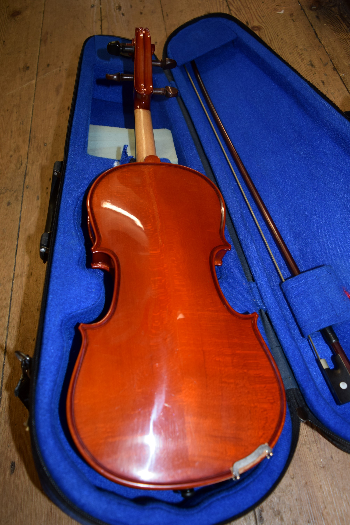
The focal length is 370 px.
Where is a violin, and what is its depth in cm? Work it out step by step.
Location: (167, 326)
Edge pixels: (136, 30), (186, 487)
Apparent size = √((186 - 136)² + (487 - 30)²) = 460 px
Actual size ≈ 43.5 cm
Distance from the camera = focal length · actual size / apparent size = 370 · 43.5 / 460 = 35.0 cm
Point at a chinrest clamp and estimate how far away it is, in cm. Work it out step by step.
Location: (251, 460)
Edge pixels: (232, 474), (270, 447)
Apparent size = √((270 - 232)² + (474 - 447)²) = 47 px
Actual size ≈ 4.1 cm
Distance from the camera = focal length · actual size / apparent size = 370 · 4.1 / 47 = 32.3 cm
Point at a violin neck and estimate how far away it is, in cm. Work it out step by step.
Location: (143, 134)
Edge pixels: (142, 109), (142, 161)
Apparent size = 161 - 109 = 52 px
Actual size ≈ 7.3 cm
Distance from the camera = focal length · actual size / apparent size = 370 · 7.3 / 52 = 51.9 cm
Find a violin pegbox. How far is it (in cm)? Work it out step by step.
Location: (141, 67)
Edge pixels: (135, 29), (148, 108)
Apparent size = √((148 - 135)² + (108 - 29)²) = 80 px
Actual size ≈ 11.4 cm
Distance from the camera = focal length · actual size / apparent size = 370 · 11.4 / 80 = 52.7 cm
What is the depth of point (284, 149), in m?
0.56
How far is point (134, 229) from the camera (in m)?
0.41
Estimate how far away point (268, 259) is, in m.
0.51
